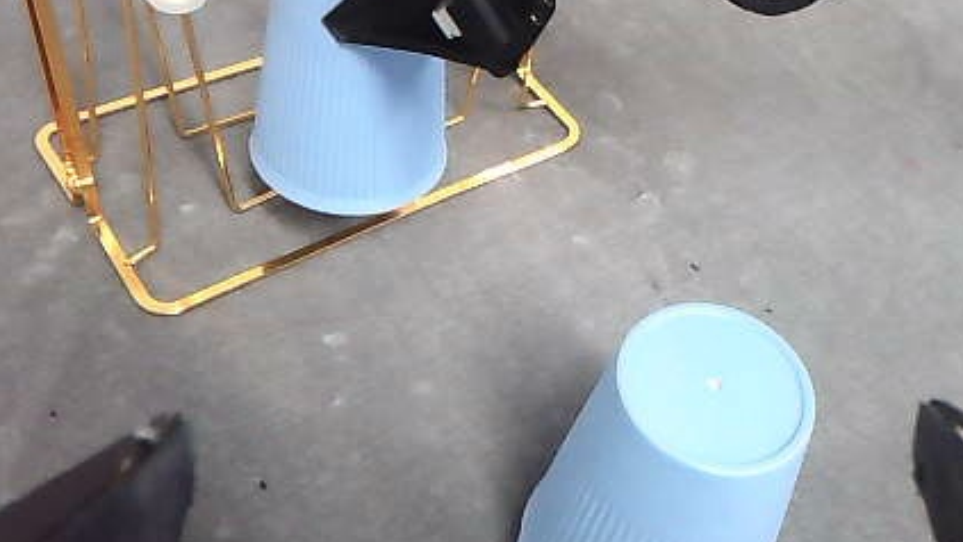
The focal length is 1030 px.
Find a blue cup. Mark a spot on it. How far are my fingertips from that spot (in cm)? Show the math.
Where the fingertips would meet: at (565, 439), depth ≈ 12.3 cm
Blue cup: at (654, 518), depth ≈ 28.7 cm
Forward = object depth - fingertip depth = 28.7 - 12.3 = 16.4 cm
Right of the fingertips ≈ 2.6 cm
Down from the fingertips ≈ 6.1 cm
Distance = sqrt(forward^2 + right^2 + down^2) = sqrt(16.4^2 + 2.6^2 + 6.1^2) = 17.7 cm
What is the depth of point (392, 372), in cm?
42.1
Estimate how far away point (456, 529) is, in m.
0.379
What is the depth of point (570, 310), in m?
0.457
